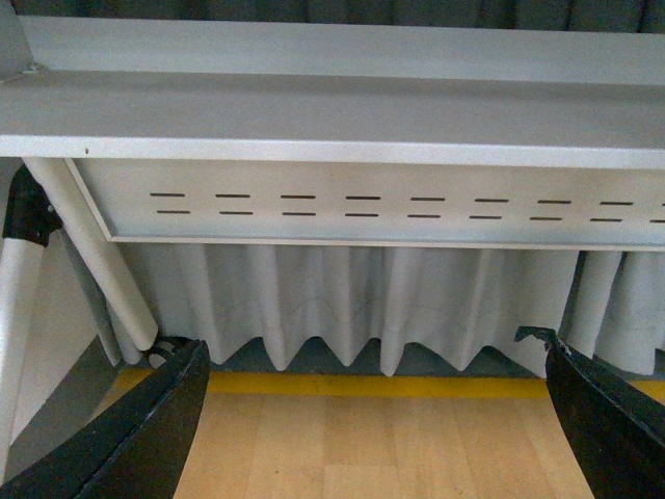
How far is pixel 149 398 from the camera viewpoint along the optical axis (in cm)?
7.6

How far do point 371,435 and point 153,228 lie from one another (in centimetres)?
49.2

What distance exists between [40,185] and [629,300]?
91.0 centimetres

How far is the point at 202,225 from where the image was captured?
0.575 m

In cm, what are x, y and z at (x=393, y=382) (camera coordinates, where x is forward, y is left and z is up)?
(78.8, -11.6, -24.1)

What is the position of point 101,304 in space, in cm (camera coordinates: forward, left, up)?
(74.1, 41.6, -8.7)

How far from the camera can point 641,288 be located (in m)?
0.700

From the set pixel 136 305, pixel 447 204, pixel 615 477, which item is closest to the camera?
pixel 615 477

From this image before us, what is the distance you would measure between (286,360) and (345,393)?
0.137m

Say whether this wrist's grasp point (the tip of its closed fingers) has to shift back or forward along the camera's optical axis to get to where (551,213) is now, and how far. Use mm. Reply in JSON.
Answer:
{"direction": "forward", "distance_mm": 477}

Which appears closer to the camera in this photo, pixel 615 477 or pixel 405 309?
pixel 615 477

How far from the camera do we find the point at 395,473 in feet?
2.187

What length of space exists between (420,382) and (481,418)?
12.3 cm

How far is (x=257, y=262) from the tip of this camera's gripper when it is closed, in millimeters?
619

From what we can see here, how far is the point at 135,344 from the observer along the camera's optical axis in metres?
0.776

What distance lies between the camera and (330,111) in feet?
1.429

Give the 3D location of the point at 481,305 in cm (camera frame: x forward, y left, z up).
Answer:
(77.2, -27.8, -9.2)

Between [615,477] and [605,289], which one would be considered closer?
[615,477]

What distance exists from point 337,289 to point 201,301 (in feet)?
0.808

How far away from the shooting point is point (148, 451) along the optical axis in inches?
2.86

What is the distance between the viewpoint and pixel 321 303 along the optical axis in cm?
79.6

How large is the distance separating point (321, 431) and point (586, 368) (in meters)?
0.699

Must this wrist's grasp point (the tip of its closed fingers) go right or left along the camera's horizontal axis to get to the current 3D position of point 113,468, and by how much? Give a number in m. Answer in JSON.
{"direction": "left", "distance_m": 0.043}

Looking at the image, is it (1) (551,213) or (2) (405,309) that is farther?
(2) (405,309)

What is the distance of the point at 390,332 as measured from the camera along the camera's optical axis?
0.773 metres

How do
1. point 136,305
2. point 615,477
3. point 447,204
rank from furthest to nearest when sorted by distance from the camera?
1. point 136,305
2. point 447,204
3. point 615,477

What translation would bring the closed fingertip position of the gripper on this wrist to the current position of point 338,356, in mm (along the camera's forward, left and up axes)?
(734, -3, -181)
